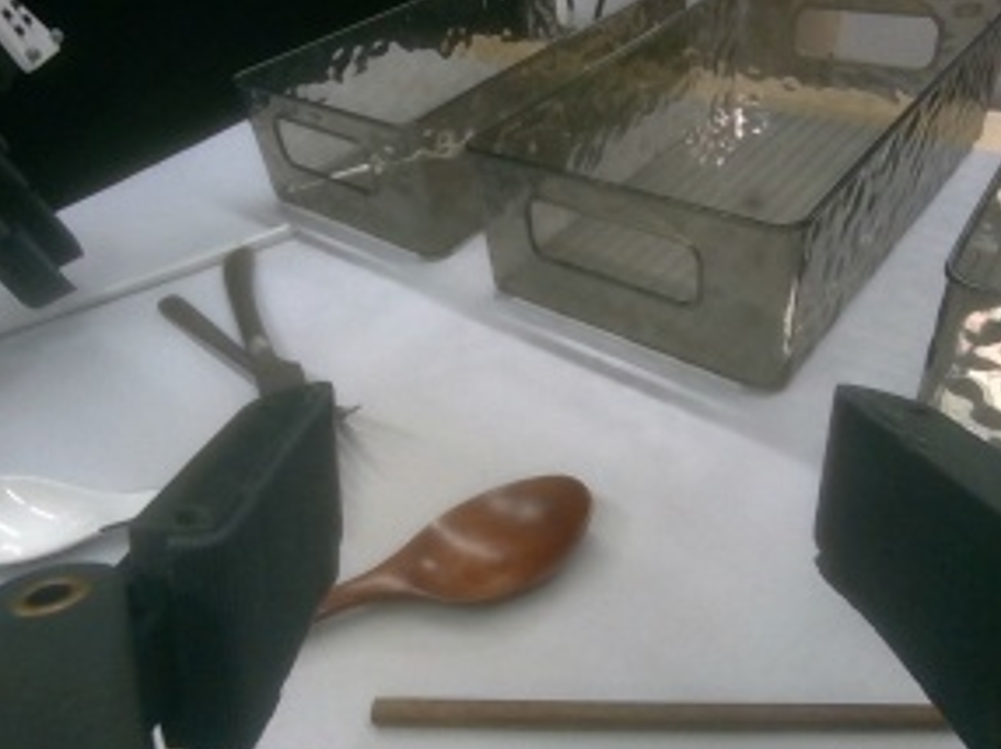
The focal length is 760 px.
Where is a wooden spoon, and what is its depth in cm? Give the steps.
Position in the image: (491, 547)
Opposite edges: (324, 619), (588, 506)
Span in pixels = √((588 − 324)² + (619 − 506)²) = 287 px
True span ≈ 9.2 cm
Distance from the camera = focal length × true span ÷ span in pixels = 760 × 9.2 ÷ 287 = 24.4 cm
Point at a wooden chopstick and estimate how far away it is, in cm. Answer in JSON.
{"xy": [400, 712], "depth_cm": 22.1}
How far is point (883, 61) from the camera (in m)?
0.440
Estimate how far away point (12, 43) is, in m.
0.322
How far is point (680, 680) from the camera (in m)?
0.220
